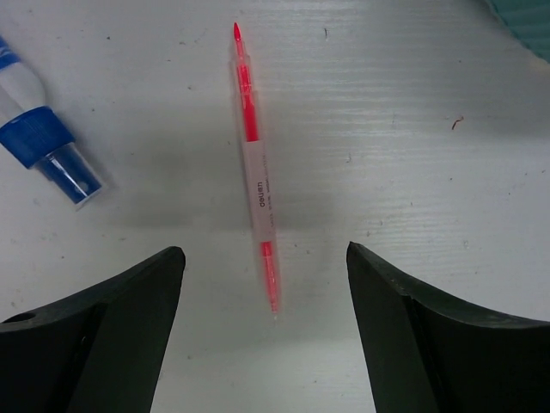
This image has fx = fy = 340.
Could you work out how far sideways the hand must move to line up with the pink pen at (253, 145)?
It comes to 0.5 cm left.
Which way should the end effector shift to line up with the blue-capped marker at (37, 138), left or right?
The blue-capped marker at (37, 138)? left.
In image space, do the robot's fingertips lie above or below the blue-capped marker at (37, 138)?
In the picture, the robot's fingertips are below the blue-capped marker at (37, 138).
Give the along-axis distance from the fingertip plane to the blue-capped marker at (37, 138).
2.5 cm along the approach axis.
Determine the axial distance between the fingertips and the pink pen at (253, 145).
4.0 cm in the pointing direction.
